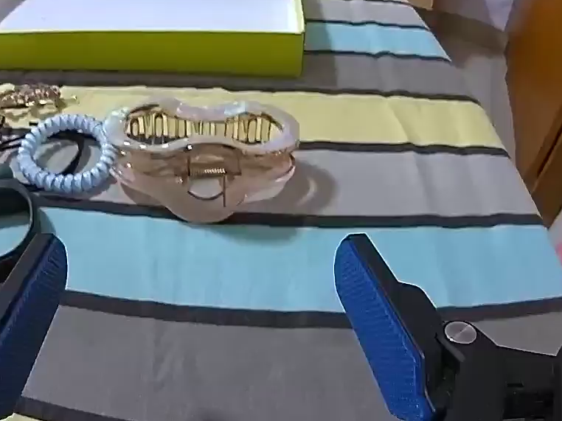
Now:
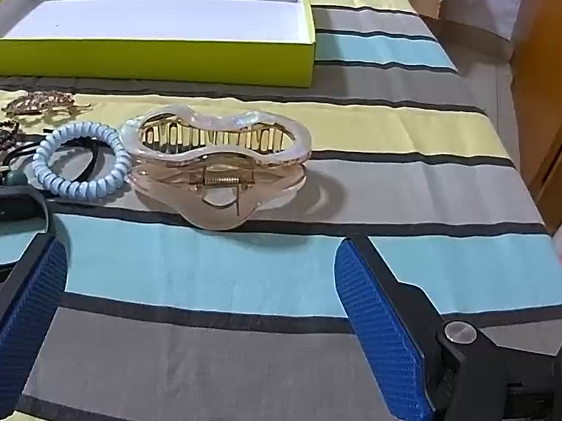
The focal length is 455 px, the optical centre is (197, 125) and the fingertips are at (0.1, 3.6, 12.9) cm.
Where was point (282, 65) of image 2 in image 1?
[272, 55]
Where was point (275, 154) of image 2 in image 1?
[262, 144]
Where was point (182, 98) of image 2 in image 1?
[169, 89]
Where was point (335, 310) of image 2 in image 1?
[326, 305]
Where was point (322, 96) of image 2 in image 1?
[311, 86]
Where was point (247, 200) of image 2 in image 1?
[234, 192]
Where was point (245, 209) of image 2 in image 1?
[232, 200]
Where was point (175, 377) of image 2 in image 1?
[161, 373]
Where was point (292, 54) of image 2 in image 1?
[281, 43]
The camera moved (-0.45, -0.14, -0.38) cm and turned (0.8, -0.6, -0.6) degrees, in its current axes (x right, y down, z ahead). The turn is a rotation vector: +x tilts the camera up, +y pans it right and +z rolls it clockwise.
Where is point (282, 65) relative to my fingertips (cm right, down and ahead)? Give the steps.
Same point in image 1: (272, 55)
Lens distortion: small
With the camera's turn undone = (272, 55) rotated by (-0.8, 0.6, 0.6) degrees = (277, 62)
Parallax in x = 277 − 282 = -5 px, too small to triangulate
Estimated depth ≈ 29.2 cm
Right of the camera ≈ 5.6 cm
Down from the camera ≈ -4.0 cm
Offset = (right, down, depth) − fingertips = (5.6, -4.0, 29.2) − (0.1, 3.6, 12.9) = (5.5, -7.6, 16.3) cm
If I closed now, would that point be between the fingertips? no
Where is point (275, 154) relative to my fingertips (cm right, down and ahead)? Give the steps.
Same point in image 1: (262, 144)
Lens distortion: small
With the camera's turn undone = (262, 144) rotated by (-0.8, 0.6, 0.6) degrees = (267, 151)
Parallax in x = 267 − 275 = -8 px, too small to triangulate
Estimated depth ≈ 20.5 cm
Right of the camera = (x − centre x) × depth / focal length = (275 − 197) × 20.5 / 455 = 3.5 cm
Down from the camera = (y − centre y) × depth / focal length = (154 − 125) × 20.5 / 455 = 1.3 cm
Offset = (right, down, depth) − fingertips = (3.5, 1.3, 20.5) − (0.1, 3.6, 12.9) = (3.4, -2.3, 7.6) cm
If I closed now, would that point be between the fingertips? no
